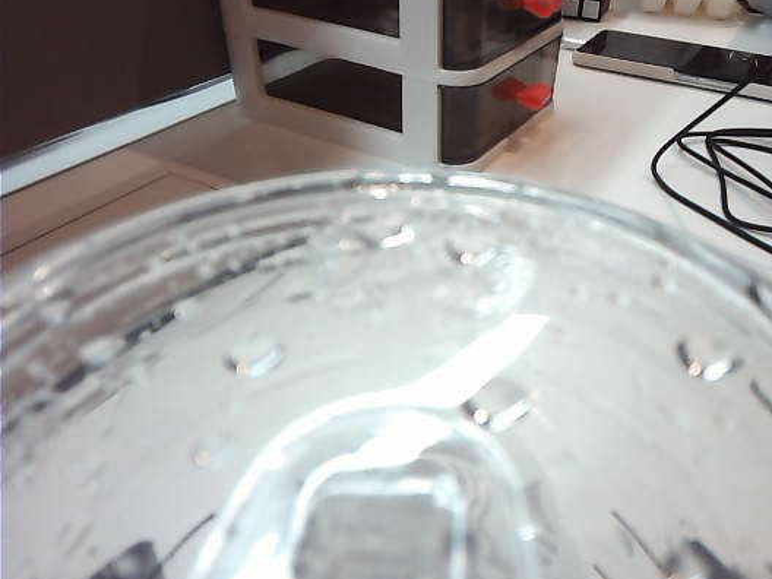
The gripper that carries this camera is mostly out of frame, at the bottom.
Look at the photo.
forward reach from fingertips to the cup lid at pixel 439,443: 0.096m
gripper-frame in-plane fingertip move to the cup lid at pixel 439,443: 0.005m left and 0.062m down
